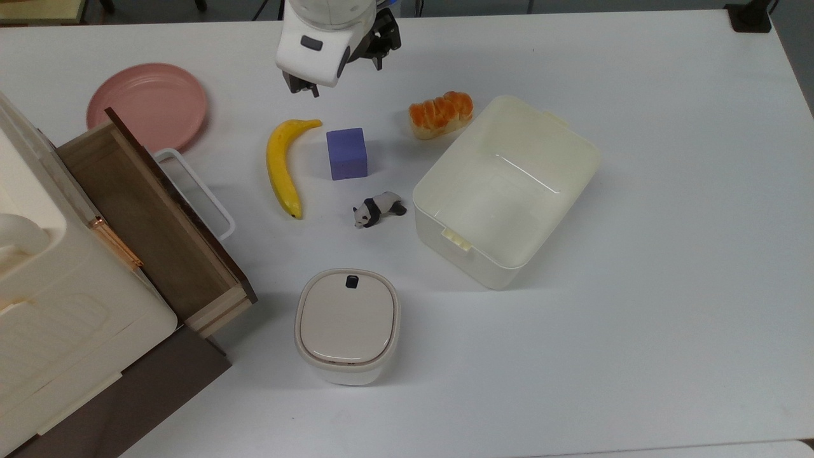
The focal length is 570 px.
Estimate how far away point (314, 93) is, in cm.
74.5
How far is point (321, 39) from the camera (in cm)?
55.5
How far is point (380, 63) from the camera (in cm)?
75.4
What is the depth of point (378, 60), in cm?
74.0
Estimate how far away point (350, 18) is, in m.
0.545
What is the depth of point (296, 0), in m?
0.530
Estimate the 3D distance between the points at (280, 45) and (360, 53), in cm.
10.8
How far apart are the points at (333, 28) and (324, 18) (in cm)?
1.7
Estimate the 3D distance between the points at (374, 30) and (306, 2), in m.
0.164
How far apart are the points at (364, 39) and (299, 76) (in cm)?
9.6
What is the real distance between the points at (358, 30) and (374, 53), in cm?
14.1
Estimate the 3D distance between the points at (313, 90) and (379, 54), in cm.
9.7
